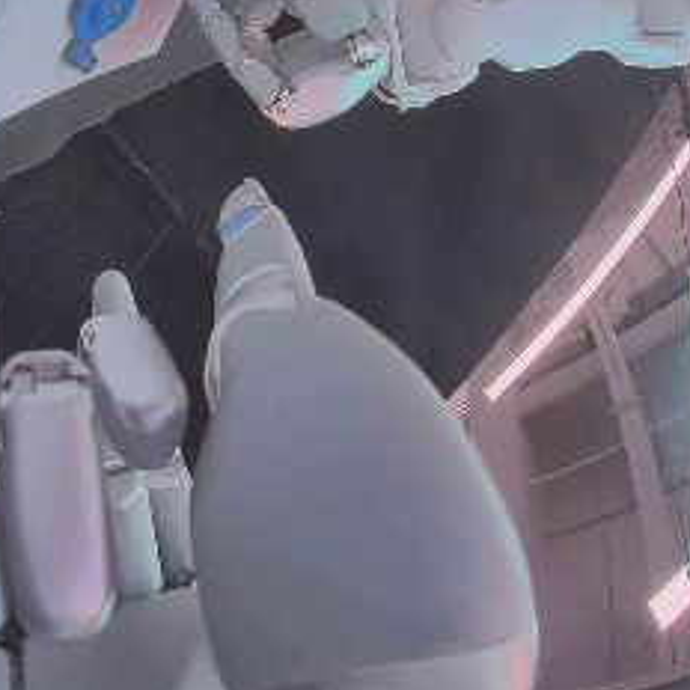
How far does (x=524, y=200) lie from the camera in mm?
948

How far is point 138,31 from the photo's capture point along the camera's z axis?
305 mm

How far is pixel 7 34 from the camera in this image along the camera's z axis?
0.500ft

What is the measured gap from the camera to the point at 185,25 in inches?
15.93

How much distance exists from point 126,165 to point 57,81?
73.3cm

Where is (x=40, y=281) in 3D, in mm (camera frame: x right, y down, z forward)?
(-610, -109, 648)

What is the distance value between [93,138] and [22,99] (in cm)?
78.2

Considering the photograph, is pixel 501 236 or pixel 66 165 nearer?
pixel 66 165

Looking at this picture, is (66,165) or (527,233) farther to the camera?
(527,233)

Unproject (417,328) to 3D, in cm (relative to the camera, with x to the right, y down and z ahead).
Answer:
(20.0, -3.5, 111.1)

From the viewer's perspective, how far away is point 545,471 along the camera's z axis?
2994 mm

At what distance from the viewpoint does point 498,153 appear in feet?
2.937

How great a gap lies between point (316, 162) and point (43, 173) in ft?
2.104

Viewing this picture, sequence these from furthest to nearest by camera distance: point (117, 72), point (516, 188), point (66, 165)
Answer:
point (516, 188), point (66, 165), point (117, 72)

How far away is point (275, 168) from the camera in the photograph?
2.957 feet

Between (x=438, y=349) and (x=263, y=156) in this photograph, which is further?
(x=438, y=349)

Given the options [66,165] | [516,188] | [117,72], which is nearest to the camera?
[117,72]

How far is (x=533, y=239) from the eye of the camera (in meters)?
0.996

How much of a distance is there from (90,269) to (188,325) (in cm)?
26.2

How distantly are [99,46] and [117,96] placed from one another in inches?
4.56

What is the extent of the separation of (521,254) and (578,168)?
228 mm

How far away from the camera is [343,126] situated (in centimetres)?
86.4

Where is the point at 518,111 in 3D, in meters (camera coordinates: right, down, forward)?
(0.421, -0.417, 0.852)
